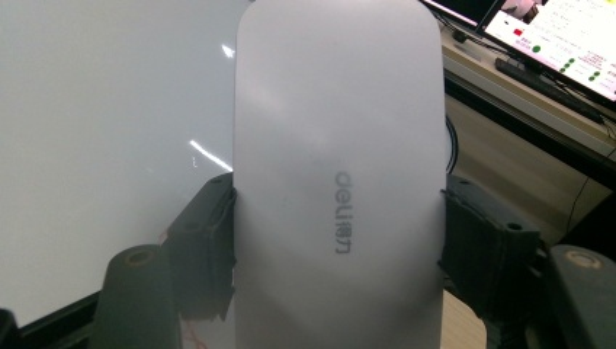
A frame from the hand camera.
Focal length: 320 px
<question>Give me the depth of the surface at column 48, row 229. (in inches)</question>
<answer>~7.8 inches</answer>
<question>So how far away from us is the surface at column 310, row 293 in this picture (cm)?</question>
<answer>~8.6 centimeters</answer>
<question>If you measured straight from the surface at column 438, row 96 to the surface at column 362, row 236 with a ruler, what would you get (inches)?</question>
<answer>~1.8 inches</answer>
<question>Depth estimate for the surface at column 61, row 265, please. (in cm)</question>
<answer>~19.3 centimeters</answer>
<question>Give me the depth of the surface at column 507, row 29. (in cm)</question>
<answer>~134.3 centimeters</answer>
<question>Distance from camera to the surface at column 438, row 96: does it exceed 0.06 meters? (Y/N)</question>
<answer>Y</answer>
